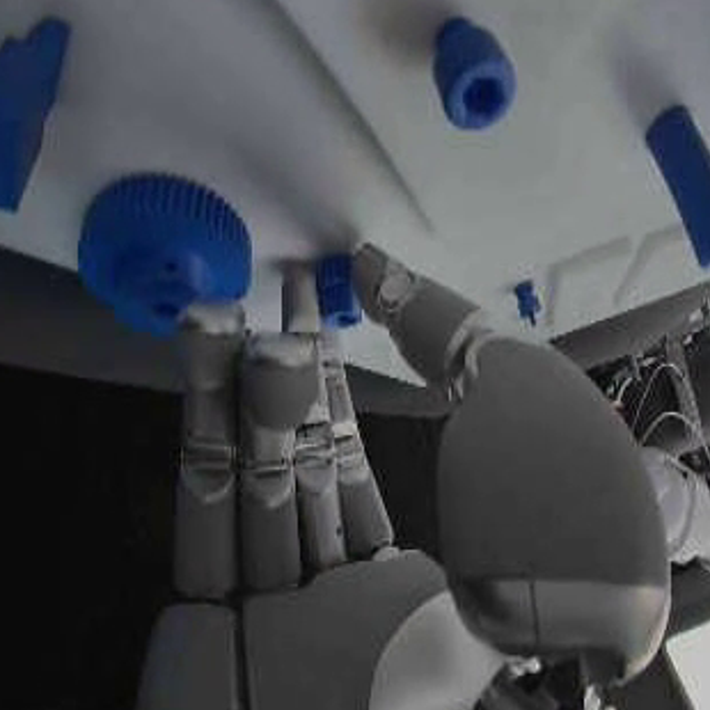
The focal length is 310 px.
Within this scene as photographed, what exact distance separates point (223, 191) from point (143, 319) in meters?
0.047

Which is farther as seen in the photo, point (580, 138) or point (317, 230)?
point (317, 230)

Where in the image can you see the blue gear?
[163,248]

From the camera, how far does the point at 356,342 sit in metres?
0.218

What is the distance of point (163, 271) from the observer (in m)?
0.084

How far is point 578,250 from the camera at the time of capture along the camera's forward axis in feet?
0.455

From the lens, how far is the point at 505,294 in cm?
18.2

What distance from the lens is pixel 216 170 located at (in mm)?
81

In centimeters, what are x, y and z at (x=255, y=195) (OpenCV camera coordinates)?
(-3.3, -4.1, 9.3)

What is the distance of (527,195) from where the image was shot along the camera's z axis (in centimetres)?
9.3

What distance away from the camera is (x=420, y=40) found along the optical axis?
0.047 metres

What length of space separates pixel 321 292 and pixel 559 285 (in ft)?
0.470

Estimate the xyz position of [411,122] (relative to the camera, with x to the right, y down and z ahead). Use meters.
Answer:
(0.012, -0.043, 0.063)

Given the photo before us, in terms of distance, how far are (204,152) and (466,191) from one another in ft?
0.252

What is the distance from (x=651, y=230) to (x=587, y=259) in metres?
0.044

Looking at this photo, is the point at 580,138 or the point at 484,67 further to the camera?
the point at 580,138

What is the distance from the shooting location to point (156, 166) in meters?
0.074

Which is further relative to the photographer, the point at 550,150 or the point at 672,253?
the point at 672,253
